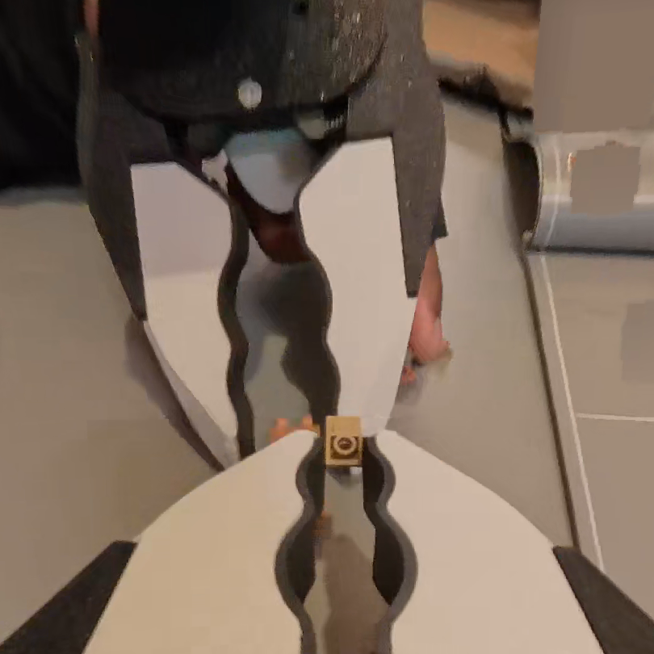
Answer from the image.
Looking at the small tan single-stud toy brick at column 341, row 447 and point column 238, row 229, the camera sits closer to the small tan single-stud toy brick at column 341, row 447.
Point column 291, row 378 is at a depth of 239 mm.
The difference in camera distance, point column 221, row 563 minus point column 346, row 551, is -99 mm.
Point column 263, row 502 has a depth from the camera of 101 mm.
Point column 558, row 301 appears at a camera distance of 265 mm.
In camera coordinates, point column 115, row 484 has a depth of 204 mm.
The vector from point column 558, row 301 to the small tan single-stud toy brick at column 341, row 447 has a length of 159 mm.
